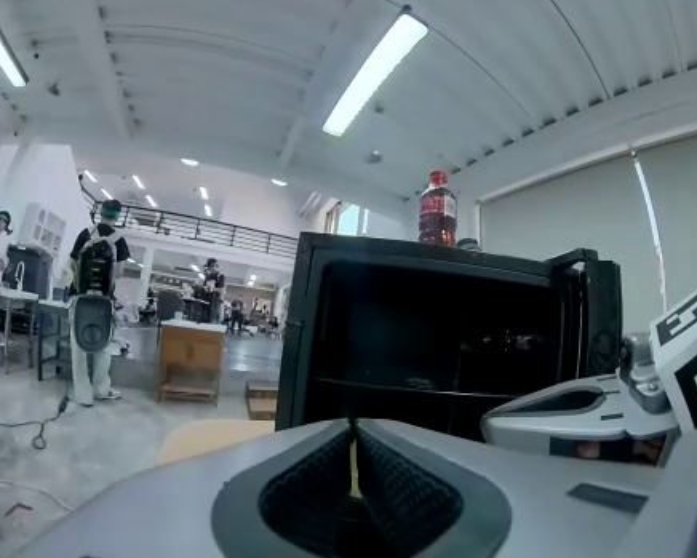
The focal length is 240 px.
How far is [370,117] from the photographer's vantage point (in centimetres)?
217.4

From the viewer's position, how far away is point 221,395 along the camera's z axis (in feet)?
7.588

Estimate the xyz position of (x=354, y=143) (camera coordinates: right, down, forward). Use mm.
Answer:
(55, -1538, 2568)

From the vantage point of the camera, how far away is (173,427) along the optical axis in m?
1.432

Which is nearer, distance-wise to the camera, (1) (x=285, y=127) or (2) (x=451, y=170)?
(1) (x=285, y=127)

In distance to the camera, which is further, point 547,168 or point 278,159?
point 278,159

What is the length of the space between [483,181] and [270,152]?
8.338 ft

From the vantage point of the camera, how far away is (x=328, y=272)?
0.291 meters

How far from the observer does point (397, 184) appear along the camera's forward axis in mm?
3266

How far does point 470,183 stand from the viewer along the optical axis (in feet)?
8.504

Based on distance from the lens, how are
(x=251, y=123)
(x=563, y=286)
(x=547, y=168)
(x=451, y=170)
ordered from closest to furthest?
(x=563, y=286) < (x=547, y=168) < (x=251, y=123) < (x=451, y=170)

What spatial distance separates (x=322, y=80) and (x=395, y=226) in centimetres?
246.7

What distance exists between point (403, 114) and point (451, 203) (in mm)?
2289

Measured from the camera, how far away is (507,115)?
5.864 feet

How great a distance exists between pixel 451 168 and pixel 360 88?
170.7cm

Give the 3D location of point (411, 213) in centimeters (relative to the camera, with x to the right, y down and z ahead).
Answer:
(92.8, -98.3, 348.0)

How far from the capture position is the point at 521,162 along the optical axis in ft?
6.607

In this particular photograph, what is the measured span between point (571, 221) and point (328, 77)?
2422 mm

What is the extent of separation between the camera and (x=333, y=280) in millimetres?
325

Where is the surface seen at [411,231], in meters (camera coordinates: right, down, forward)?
(0.920, -0.713, 3.461)

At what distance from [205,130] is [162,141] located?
0.579 metres

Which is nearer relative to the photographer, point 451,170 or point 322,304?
point 322,304

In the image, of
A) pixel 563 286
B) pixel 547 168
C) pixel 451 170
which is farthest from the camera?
pixel 451 170
